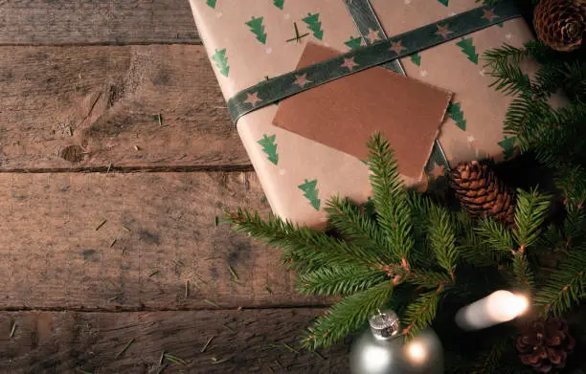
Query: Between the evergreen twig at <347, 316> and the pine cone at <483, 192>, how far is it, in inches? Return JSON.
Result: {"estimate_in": 5.0}
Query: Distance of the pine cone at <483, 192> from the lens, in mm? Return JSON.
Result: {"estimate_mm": 529}
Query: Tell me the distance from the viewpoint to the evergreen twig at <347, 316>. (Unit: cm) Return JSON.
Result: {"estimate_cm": 47.6}
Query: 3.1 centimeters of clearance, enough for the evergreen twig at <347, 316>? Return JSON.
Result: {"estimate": true}
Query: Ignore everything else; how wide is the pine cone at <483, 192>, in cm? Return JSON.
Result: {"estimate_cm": 2.9}
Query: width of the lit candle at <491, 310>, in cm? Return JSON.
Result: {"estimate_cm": 1.7}
